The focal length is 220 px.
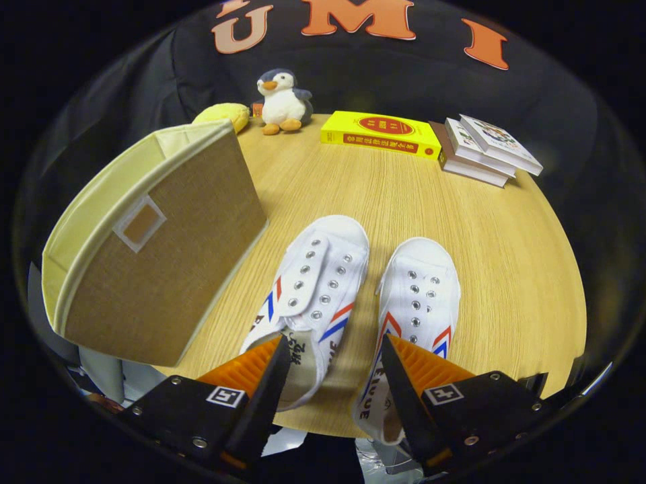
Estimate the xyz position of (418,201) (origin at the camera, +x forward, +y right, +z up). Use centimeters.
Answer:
(33.2, 15.5, 7.8)

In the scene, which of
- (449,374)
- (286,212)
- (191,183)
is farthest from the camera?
(286,212)

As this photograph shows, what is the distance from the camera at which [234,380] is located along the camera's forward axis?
0.080 metres

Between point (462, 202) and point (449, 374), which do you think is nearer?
point (449, 374)

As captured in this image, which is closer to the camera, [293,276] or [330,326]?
[330,326]

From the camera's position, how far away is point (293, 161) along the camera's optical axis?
420 mm

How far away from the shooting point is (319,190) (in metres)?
0.355

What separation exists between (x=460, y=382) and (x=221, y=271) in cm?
26.0

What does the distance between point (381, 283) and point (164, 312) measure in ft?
0.760

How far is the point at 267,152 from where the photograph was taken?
0.456m

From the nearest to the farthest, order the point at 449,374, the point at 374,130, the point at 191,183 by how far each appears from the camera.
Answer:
the point at 449,374 < the point at 191,183 < the point at 374,130

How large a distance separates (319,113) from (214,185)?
0.722m

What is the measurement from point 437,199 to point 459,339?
25.7 centimetres

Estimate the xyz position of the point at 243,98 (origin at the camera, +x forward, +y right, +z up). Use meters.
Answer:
(0.742, -0.368, 0.745)

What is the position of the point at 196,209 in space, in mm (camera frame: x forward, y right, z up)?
(184, -120, 37)

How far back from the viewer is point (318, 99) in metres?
0.659

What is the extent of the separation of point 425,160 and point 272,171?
1.061 feet

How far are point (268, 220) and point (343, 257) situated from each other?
0.149 m

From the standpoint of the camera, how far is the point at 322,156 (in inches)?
16.75

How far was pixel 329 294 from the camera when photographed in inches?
7.46

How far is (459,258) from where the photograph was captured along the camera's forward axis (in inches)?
10.22

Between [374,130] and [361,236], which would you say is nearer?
[361,236]

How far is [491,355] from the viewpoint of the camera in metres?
0.170
